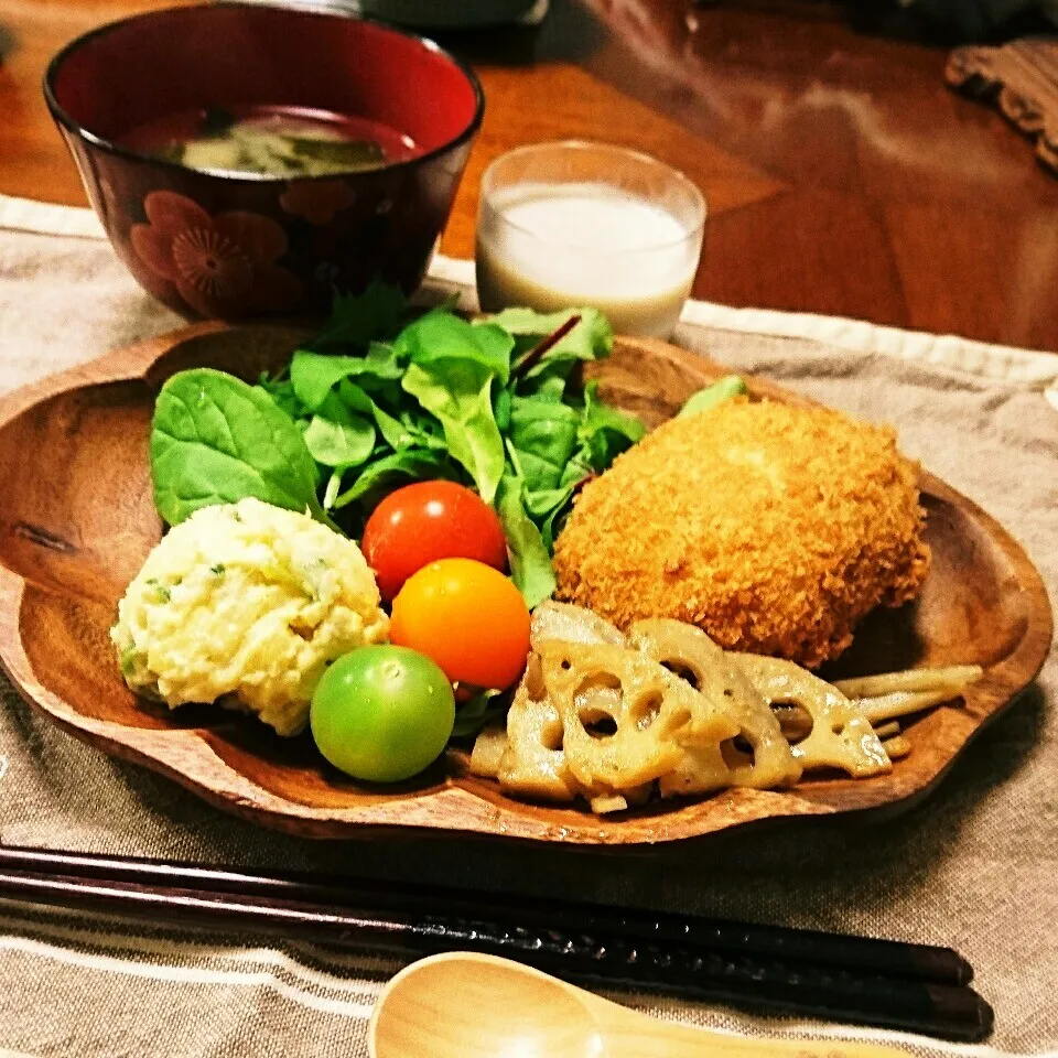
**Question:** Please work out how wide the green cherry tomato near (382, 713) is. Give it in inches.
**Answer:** Maybe 1.1 in.

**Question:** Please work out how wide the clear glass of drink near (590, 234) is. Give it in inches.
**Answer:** Maybe 2.3 in.

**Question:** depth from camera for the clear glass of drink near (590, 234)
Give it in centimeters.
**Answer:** The clear glass of drink near (590, 234) sits about 44.8 cm away.

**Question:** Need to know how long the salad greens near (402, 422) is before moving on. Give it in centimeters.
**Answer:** 10.9 cm.

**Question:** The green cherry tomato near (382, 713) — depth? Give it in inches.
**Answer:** It's about 12.1 in away.

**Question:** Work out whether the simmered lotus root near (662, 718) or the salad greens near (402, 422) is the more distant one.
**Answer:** The salad greens is deeper.

